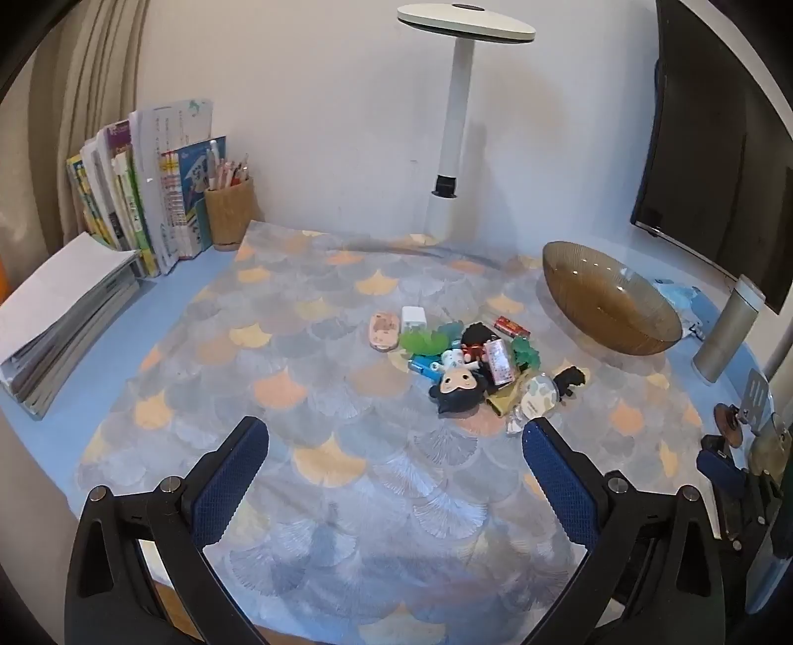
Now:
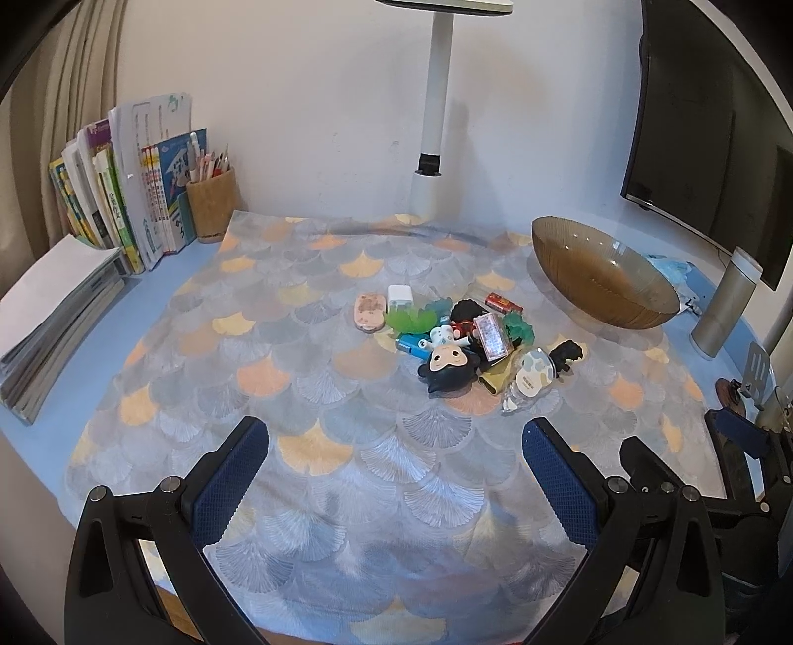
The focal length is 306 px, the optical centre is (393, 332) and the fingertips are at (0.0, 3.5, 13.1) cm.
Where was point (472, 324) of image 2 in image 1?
[481, 349]
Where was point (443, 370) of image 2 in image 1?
[453, 393]
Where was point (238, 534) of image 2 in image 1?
[251, 539]
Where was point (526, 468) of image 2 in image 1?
[528, 484]
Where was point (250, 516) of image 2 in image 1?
[264, 523]
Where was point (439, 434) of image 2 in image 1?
[448, 452]
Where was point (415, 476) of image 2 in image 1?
[423, 490]
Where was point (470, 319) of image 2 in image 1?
[480, 343]
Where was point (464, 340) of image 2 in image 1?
[473, 364]
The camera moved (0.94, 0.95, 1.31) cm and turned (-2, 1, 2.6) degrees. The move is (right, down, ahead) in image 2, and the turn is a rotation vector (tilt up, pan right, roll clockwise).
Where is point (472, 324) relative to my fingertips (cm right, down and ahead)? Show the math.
Match in image 1: (481, 349)
Lens distortion: small
Corrected for the turn = (481, 349) rotated by (2, -1, -2.6) degrees = (476, 334)
Disparity in y = 334 - 324 = 10 px
Pixels from centre = 334 - 332 = 2 px
Depth = (focal length * move down - pixels from centre * move ahead) / disparity = (306 * 0.95 - 2 * 1.31) / 10 = (290.7 - 2.62) / 10 = 288.08 / 10 = 28.8 cm
Right of the camera: about 7.6 cm
Down from the camera: about -0.7 cm
Offset = (right, down, depth) - fingertips = (7.6, -0.7, 28.8) - (0.0, 3.5, 13.1) = (7.6, -4.2, 15.7) cm
Between the fingers? no
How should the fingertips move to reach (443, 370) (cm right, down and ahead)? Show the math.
Match in image 1: (453, 393)
Lens distortion: small
Corrected for the turn = (453, 393) rotated by (2, -1, -2.6) degrees = (450, 379)
Disparity in y = 379 - 370 = 9 px, too small to triangulate
Depth: about 24.4 cm
Right of the camera = (x - centre x) * depth / focal length = (443 - 393) * 24.4 / 306 = 4.0 cm
Down from the camera = (y - centre y) * depth / focal length = (370 - 332) * 24.4 / 306 = 3.0 cm
Offset = (right, down, depth) - fingertips = (4.0, 3.0, 24.4) - (0.0, 3.5, 13.1) = (4.0, -0.5, 11.3) cm
Between the fingers? no
